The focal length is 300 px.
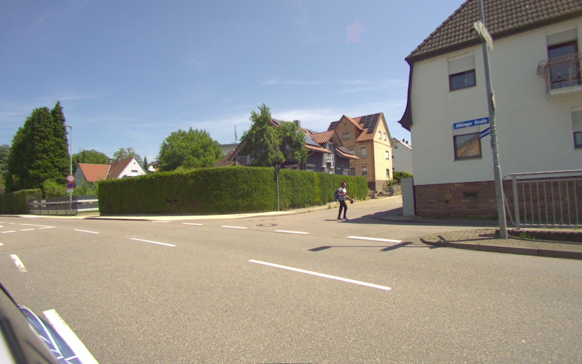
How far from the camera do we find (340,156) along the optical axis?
115 feet

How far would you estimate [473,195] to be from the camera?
12.3 m

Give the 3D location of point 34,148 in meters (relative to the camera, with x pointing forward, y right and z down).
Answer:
(39.19, -32.68, -4.11)

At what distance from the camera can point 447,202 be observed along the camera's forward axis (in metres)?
12.7

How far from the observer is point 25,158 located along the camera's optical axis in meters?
39.4

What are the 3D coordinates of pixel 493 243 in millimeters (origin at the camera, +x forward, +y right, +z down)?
(6511, 4456, 1297)

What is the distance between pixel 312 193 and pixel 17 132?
158 ft

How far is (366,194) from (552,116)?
2504 cm

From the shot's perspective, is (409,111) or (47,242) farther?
(409,111)

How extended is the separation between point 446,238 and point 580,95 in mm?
8022

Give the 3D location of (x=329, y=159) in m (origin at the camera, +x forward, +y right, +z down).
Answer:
(34.08, 4.80, -2.31)

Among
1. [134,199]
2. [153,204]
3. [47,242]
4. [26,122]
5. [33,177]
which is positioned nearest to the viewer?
[47,242]

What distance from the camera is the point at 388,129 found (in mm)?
54295

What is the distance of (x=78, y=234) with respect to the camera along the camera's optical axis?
11.6m

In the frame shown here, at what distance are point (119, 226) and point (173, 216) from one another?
449cm

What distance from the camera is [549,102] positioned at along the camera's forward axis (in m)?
10.8

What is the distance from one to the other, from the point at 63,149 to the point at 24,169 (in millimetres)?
5000

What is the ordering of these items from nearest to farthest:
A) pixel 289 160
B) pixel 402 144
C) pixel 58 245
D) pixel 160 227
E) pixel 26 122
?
pixel 58 245
pixel 160 227
pixel 289 160
pixel 26 122
pixel 402 144

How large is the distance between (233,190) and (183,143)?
50.6 metres

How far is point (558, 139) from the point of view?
10.6 metres

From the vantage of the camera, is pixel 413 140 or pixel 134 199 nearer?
pixel 413 140

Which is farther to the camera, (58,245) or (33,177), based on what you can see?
(33,177)

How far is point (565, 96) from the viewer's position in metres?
10.5
